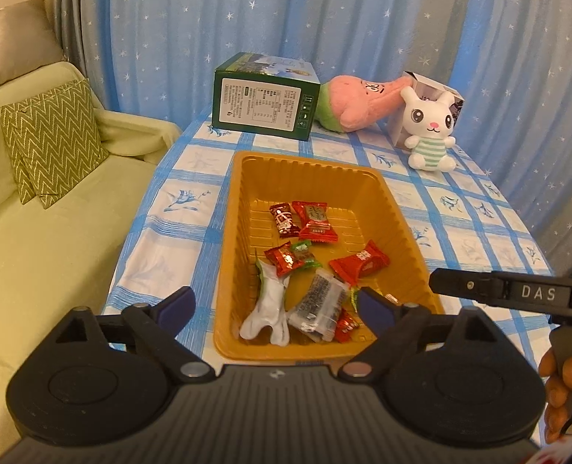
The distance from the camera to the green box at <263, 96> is 0.487 m.
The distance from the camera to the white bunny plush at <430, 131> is 0.506 m.
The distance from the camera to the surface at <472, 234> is 0.441 m.
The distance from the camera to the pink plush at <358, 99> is 0.546 m.
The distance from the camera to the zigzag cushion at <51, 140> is 0.663 m.
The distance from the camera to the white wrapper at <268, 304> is 0.254 m.
